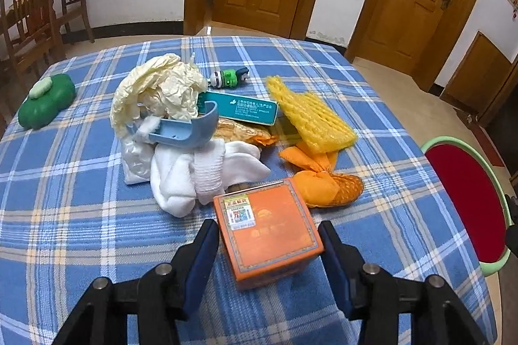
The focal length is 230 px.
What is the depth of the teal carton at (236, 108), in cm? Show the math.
True size ≈ 1.9 cm
Opposite edges: (235, 119), (239, 95)
Apparent size = sqrt((239 - 235)^2 + (119 - 95)^2) = 24 px
Distance = focal length * true size / apparent size = 230 * 1.9 / 24 = 18.2 cm
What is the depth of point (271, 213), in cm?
10.8
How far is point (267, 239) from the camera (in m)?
0.100
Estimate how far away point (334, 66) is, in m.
0.338
